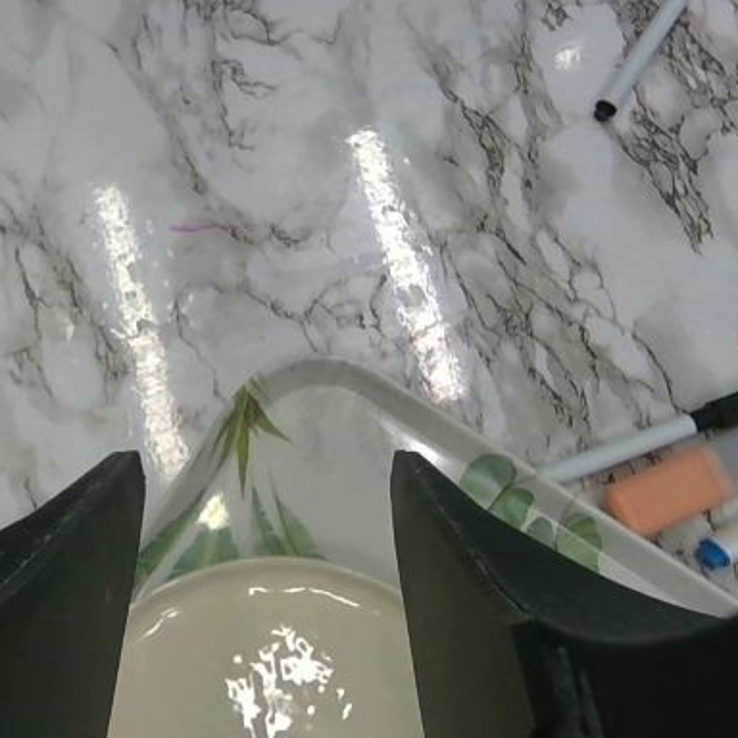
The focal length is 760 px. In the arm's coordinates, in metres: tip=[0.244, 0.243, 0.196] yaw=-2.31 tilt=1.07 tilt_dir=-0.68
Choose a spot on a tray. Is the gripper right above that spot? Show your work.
Tray: at (287, 477)
Where the gripper would land: (329, 498)
Error right in the image ≈ -0.018 m
Error up in the image ≈ 0.009 m
Image right, in the arm's axes = (cos(yaw), sin(yaw)) = (cos(-2.31), sin(-2.31)) = (-0.674, -0.739)
Image up, in the arm's axes = (-sin(yaw), cos(yaw)) = (0.739, -0.674)
Move = error right · image right + error up · image up = -0.018 · (-0.674, -0.739) + 0.009 · (0.739, -0.674) = (0.019, 0.007) m
Goal = tip + move = (0.244, 0.243) + (0.019, 0.007) = (0.263, 0.250) m
Length of the move = √(0.019² + 0.007²) = 0.02025 m
Lined up (within 0.02 m)? 0.02025 ≥ 0.02, so no
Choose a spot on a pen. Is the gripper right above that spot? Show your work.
Pen: at (642, 50)
Where the gripper would land: (329, 498)
Error right in the image ≈ 0.148 m
Error up in the image ≈ 0.196 m
Image right, in the arm's axes = (cos(yaw), sin(yaw)) = (cos(-2.31), sin(-2.31)) = (-0.674, -0.739)
Image up, in the arm's axes = (-sin(yaw), cos(yaw)) = (0.739, -0.674)
Move = error right · image right + error up · image up = 0.148 · (-0.674, -0.739) + 0.196 · (0.739, -0.674) = (0.045, -0.241) m
Goal = tip + move = (0.244, 0.243) + (0.045, -0.241) = (0.289, 0.002) m
Length of the move = √(0.045² + (-0.241)²) = 0.245 m
Lined up (within 0.02 m)? 0.245 ≥ 0.02, so no
